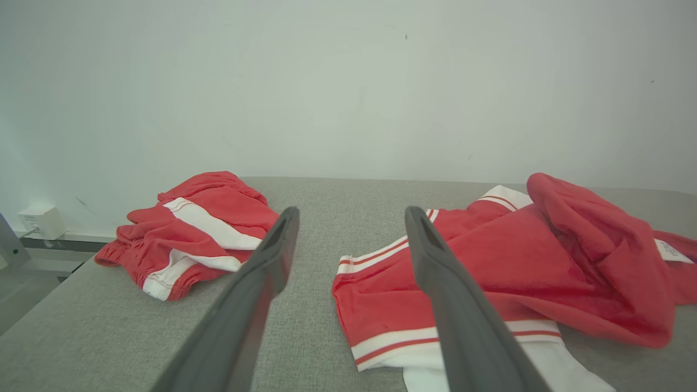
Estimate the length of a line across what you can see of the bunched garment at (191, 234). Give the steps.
Actual size ~ 16.8 cm
Endpoints: (126, 269), (264, 197)
Size in pixels = sqrt((264 - 126)**2 + (269 - 197)**2) = 156 px
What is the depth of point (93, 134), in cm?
61.5
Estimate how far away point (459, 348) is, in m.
0.061
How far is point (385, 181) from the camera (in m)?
0.469
